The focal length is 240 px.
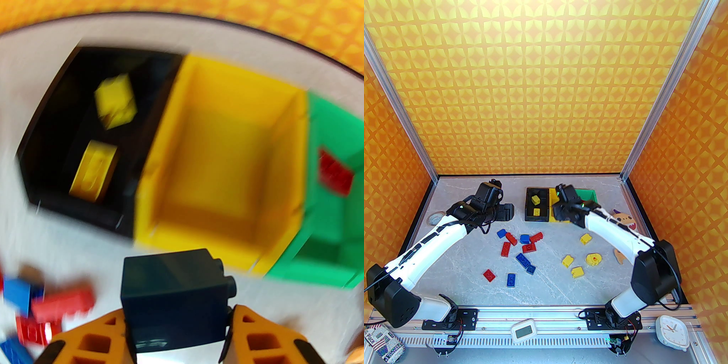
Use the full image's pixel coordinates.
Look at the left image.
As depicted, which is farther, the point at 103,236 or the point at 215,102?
the point at 215,102

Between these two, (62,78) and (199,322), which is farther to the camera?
(62,78)

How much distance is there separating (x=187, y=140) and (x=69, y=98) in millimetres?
136

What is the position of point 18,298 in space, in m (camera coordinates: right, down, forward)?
(-0.169, 0.119, 0.179)

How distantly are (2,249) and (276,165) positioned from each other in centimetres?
32.9

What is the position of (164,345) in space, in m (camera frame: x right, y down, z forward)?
(-0.006, 0.058, 0.070)

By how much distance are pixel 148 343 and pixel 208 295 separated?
2.8 cm

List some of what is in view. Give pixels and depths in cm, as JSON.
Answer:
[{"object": "red lego", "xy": [335, 172], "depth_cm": 23.4}, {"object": "yellow bin", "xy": [220, 142], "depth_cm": 25.8}, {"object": "dark blue lego", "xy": [174, 291], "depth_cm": 6.8}]

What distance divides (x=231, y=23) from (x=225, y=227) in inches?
13.32

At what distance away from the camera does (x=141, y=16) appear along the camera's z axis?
32.7 cm

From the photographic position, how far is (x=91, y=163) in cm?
22.4

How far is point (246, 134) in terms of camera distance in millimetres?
262

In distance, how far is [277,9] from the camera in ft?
0.926

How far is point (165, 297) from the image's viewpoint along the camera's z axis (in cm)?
6.7

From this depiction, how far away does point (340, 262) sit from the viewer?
0.219 meters

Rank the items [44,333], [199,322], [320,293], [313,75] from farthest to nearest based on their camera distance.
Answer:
[313,75], [320,293], [44,333], [199,322]

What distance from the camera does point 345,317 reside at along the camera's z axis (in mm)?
211

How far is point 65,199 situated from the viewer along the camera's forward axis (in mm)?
196
